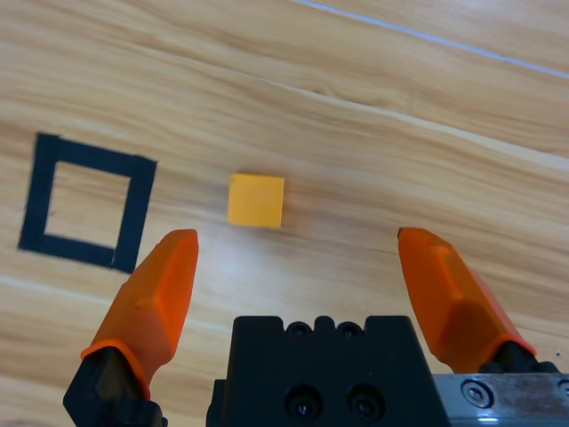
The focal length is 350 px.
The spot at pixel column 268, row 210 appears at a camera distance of 26.3 centimeters.
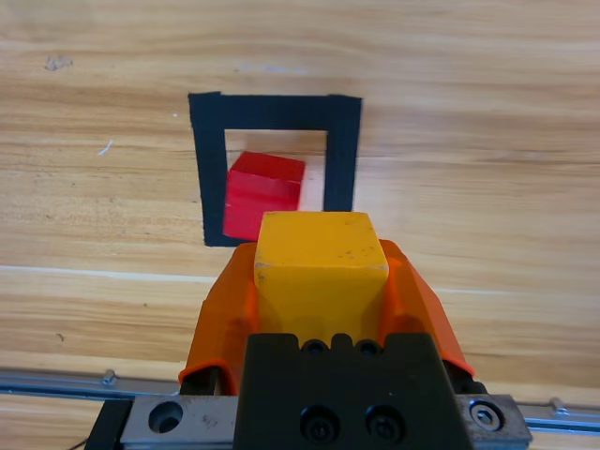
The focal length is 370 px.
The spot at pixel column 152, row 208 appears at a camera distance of 25.4 centimeters.
